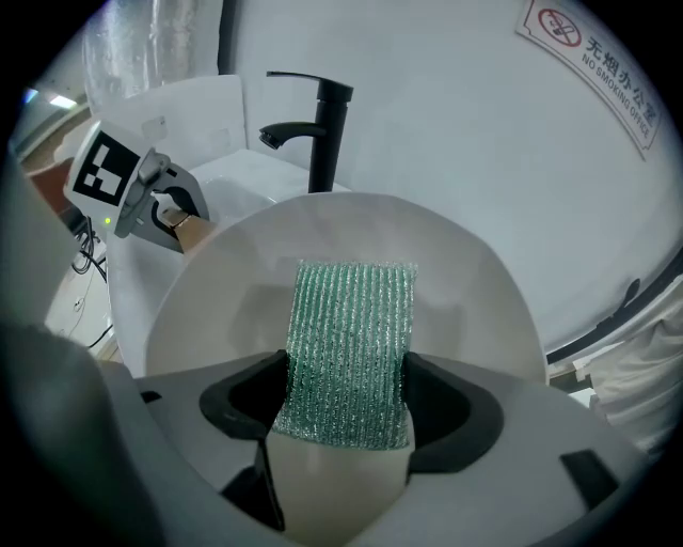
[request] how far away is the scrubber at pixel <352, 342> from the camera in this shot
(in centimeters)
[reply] Approx. 8.5 cm
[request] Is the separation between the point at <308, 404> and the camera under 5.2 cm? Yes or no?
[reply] No
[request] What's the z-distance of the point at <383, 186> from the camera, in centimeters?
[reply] Approx. 26.2 cm
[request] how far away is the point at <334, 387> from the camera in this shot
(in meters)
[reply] Approx. 0.076 m
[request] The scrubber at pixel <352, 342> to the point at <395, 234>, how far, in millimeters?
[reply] Approx. 133 mm
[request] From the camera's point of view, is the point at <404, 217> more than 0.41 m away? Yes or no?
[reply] No
